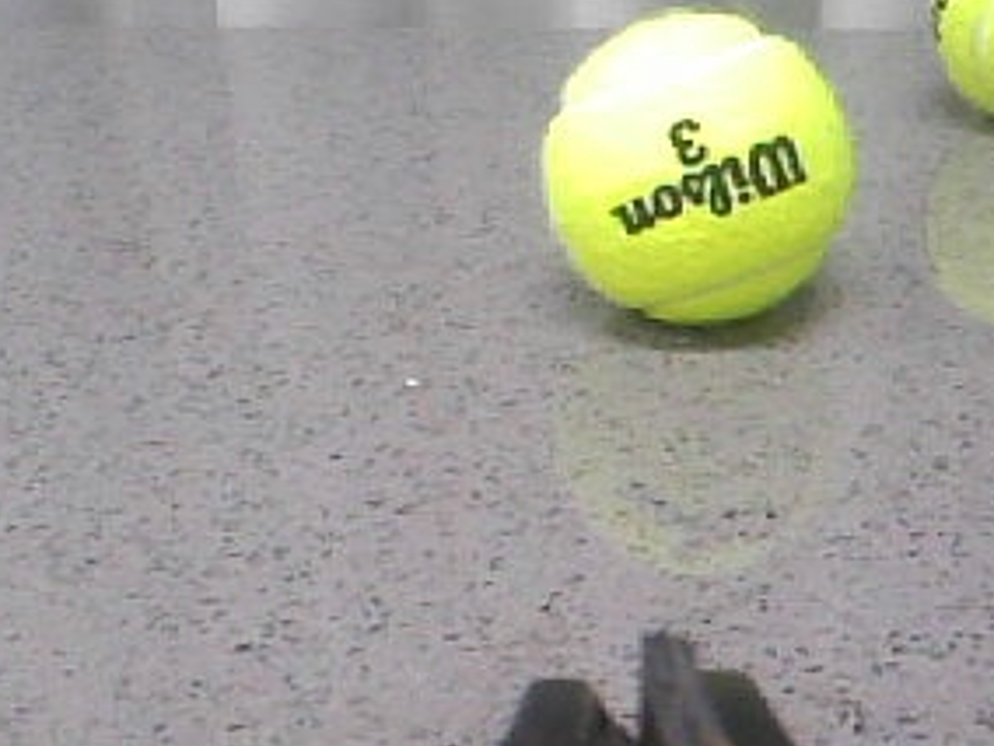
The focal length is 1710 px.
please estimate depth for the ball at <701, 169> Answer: 34.9 cm
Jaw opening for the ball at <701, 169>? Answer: 6.4 cm
